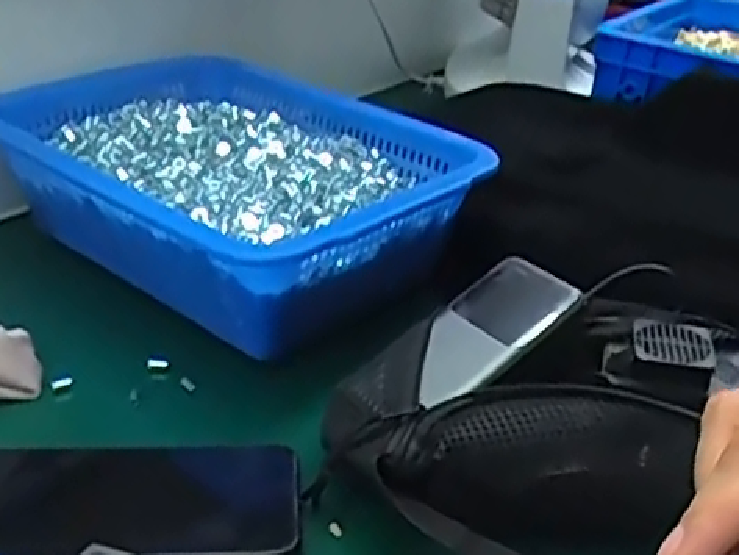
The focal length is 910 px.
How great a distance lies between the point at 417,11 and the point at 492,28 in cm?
12.0

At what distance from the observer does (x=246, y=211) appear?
55.6 centimetres

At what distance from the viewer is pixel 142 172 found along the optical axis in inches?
23.80

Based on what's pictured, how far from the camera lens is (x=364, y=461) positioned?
15.73 inches

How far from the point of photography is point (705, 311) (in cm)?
51.2

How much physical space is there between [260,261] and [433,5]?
0.681 m

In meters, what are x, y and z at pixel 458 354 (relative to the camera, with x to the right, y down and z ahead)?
(0.044, 0.038, 0.449)

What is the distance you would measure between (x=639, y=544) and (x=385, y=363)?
0.146 meters

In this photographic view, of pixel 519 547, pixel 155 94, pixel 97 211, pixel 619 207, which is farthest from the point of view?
pixel 155 94

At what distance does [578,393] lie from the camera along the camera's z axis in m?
0.421

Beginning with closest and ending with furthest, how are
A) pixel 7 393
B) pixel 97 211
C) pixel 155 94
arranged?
pixel 7 393 → pixel 97 211 → pixel 155 94

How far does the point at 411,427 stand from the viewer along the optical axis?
0.409 metres

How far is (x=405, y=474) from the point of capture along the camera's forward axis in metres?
0.397

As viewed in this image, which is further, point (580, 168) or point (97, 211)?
point (580, 168)

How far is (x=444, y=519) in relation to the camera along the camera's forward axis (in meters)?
0.394

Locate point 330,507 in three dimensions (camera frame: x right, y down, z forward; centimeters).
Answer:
(-1.9, 11.1, 43.4)

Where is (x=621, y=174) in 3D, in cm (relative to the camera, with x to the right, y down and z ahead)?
(18.4, -7.5, 66.1)

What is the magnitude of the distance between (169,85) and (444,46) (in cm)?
45.2

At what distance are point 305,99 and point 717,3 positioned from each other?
0.637m

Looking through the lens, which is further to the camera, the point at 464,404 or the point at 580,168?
the point at 580,168

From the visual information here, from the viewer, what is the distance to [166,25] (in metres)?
0.753

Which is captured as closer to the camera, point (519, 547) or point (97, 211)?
point (519, 547)

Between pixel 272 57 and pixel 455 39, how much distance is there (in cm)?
30.5
